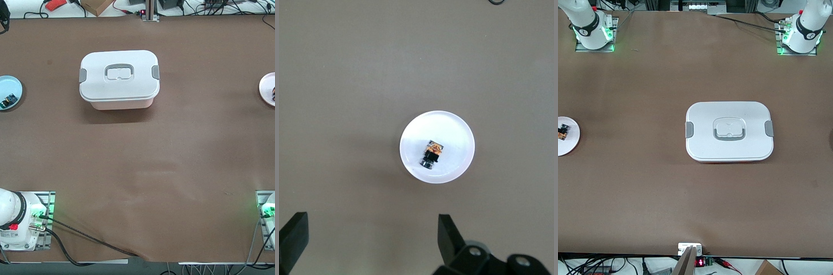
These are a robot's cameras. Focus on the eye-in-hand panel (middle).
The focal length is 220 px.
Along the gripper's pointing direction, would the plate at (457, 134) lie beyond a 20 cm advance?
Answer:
Yes
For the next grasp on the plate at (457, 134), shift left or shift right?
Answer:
Right
